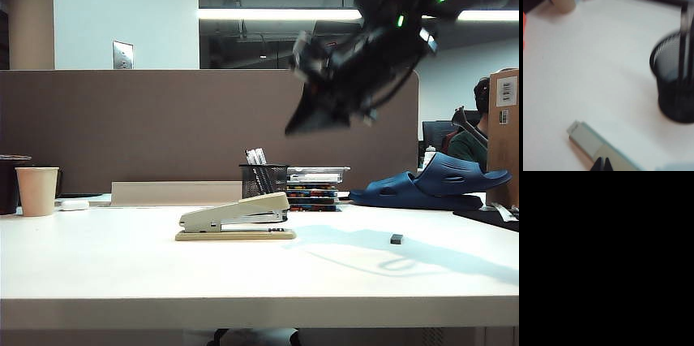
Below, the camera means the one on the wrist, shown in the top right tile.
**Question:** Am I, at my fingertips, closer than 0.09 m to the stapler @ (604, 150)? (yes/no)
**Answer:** No

